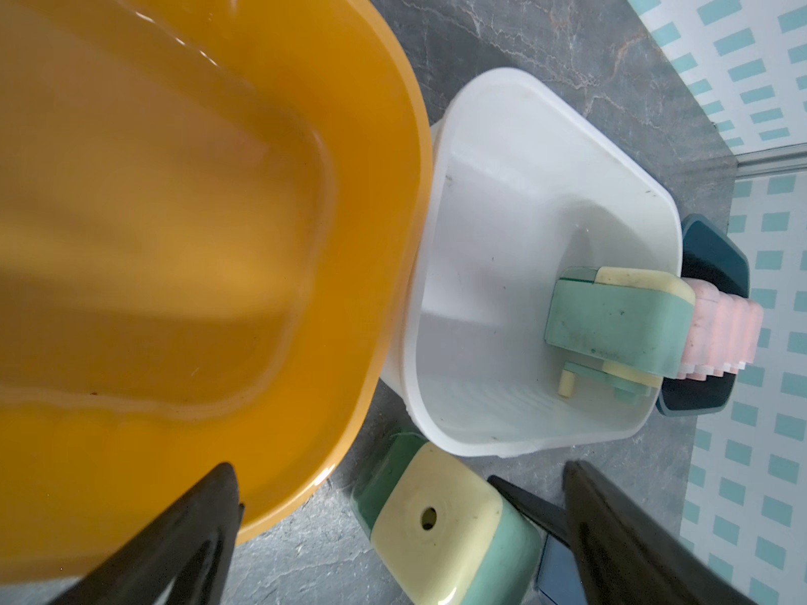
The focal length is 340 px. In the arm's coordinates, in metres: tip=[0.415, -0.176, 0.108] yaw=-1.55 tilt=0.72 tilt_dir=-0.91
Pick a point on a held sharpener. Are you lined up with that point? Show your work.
Held sharpener: pixel (431, 523)
Where the gripper would land if lowered vertically: (356, 448)
Error right in the picture ≈ 0.053 m
Error up in the picture ≈ -0.060 m
Picture right, in the arm's axes = (cos(yaw), sin(yaw)) = (cos(-1.55), sin(-1.55)) = (0.021, -1.000)
Picture up, in the arm's axes = (-sin(yaw), cos(yaw)) = (1.000, 0.021)
Move = error right · picture right + error up · picture up = 0.053 · (0.021, -1.000) + (-0.060) · (1.000, 0.021) = (-0.059, -0.054) m
Goal = tip + move = (0.415, -0.176) + (-0.059, -0.054) = (0.356, -0.230) m
Length of the move = √((-0.059)² + (-0.054)²) = 0.080 m
Lined up (within 0.02 m)? 0.080 ≥ 0.02, so no
